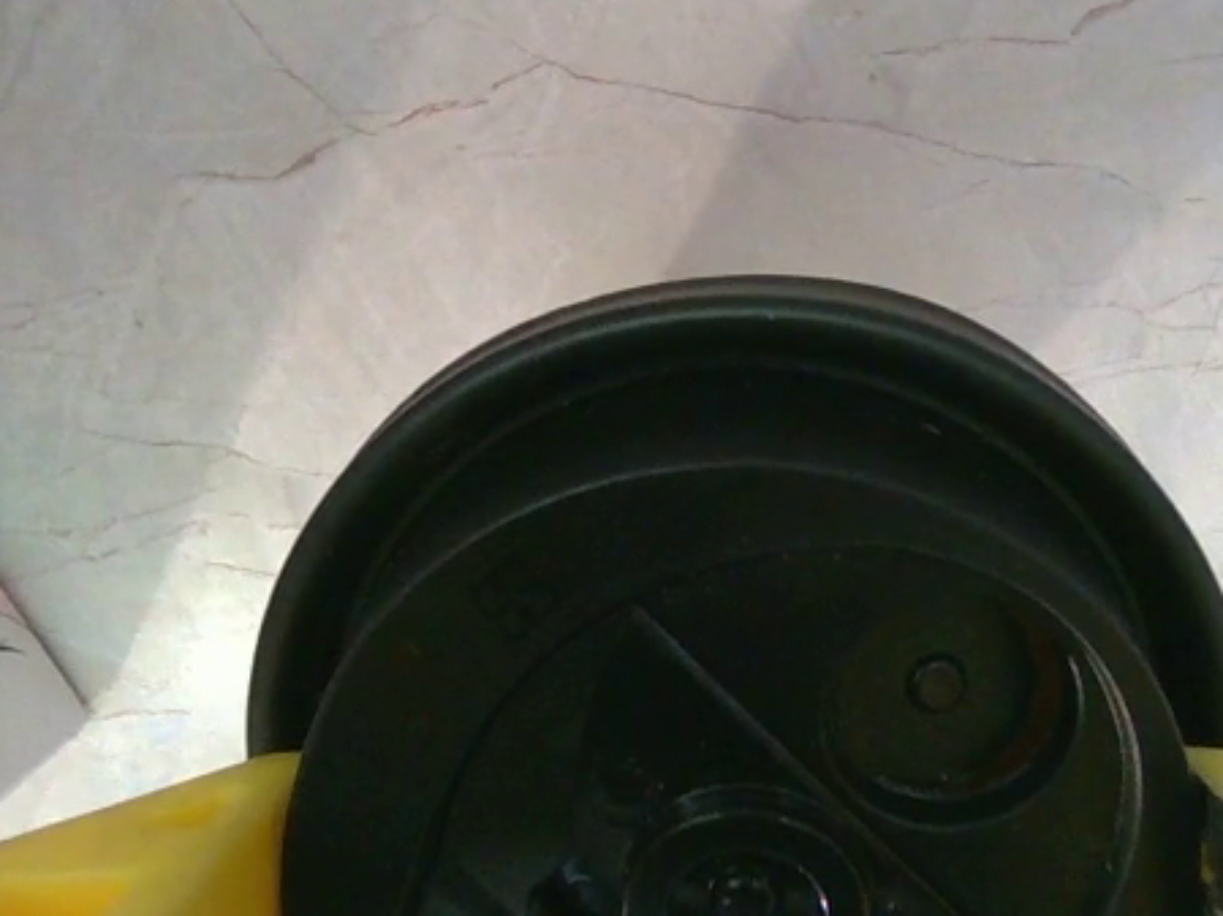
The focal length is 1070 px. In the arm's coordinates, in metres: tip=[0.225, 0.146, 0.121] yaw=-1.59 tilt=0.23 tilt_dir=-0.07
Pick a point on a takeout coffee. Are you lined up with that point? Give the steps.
Takeout coffee: at (754, 678)
Spot straight below the gripper: (743, 811)
Error right in the picture ≈ 0.001 m
Error up in the picture ≈ 0.018 m
Picture right, in the arm's axes = (cos(yaw), sin(yaw)) = (cos(-1.59), sin(-1.59)) = (-0.019, -1.000)
Picture up, in the arm's axes = (-sin(yaw), cos(yaw)) = (1.000, -0.019)
Move = error right × picture right + error up × picture up = 0.001 × (-0.019, -1.000) + 0.018 × (1.000, -0.019) = (0.018, -0.001) m
Goal = tip + move = (0.225, 0.146) + (0.018, -0.001) = (0.243, 0.145) m
Distance to move = √(0.018² + (-0.001)²) = 0.018 m
Lined up (within 0.02 m)? 0.018 < 0.02, so yes
